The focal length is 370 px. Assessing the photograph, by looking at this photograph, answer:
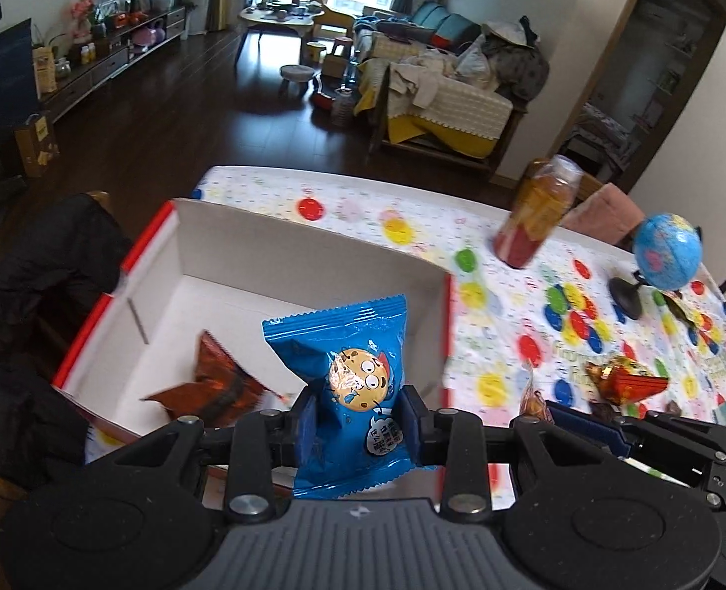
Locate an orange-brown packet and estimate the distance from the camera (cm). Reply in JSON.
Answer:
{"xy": [217, 381], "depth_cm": 27.2}

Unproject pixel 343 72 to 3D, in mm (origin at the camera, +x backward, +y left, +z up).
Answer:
(-2523, 148, 1725)

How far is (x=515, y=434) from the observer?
0.296 ft

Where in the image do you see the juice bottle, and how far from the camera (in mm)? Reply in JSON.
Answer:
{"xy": [536, 213], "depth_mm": 478}

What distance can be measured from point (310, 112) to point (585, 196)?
1.984 meters

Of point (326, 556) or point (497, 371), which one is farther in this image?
point (497, 371)

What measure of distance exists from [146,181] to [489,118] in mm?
1818

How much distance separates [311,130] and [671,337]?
2.173m

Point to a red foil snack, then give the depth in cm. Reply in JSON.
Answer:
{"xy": [631, 379], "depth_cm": 38.0}

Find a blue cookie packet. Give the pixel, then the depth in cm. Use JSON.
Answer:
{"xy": [348, 388], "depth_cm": 13.5}

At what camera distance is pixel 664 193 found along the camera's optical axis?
96.5 centimetres

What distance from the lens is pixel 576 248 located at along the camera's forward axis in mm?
649

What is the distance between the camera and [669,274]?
0.464m

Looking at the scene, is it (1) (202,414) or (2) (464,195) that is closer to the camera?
(1) (202,414)

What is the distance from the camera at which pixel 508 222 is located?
532mm

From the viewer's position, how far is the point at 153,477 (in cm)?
6.1

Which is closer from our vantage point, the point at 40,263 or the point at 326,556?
the point at 326,556

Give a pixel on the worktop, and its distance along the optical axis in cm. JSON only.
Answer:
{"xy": [511, 293], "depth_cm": 51.3}

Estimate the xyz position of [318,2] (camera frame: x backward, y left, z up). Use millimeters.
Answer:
(-3087, 461, 3161)

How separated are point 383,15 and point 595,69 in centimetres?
281.2

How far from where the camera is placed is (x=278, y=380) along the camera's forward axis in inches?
13.62

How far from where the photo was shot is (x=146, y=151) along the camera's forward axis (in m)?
1.695

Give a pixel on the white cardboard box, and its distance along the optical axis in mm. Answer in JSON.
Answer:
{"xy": [282, 252], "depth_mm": 354}
